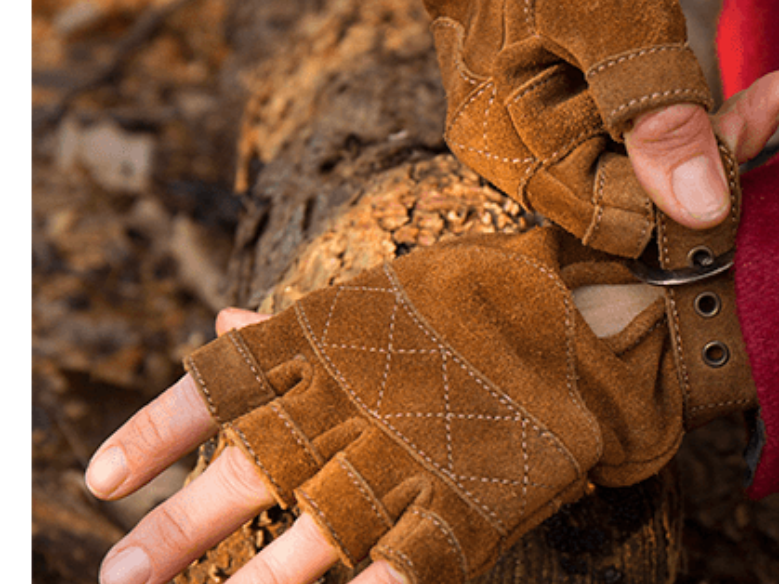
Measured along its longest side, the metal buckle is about 3 centimetres.
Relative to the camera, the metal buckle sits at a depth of 57 centimetres.
